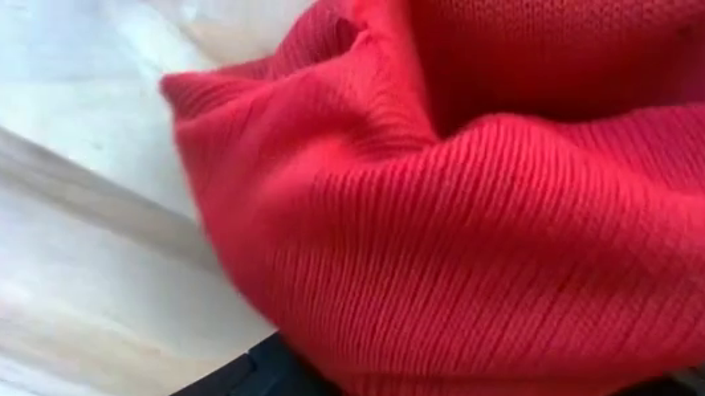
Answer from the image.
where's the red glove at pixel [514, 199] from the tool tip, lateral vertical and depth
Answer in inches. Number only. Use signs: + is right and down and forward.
(+0.1, -1.6, -1.6)
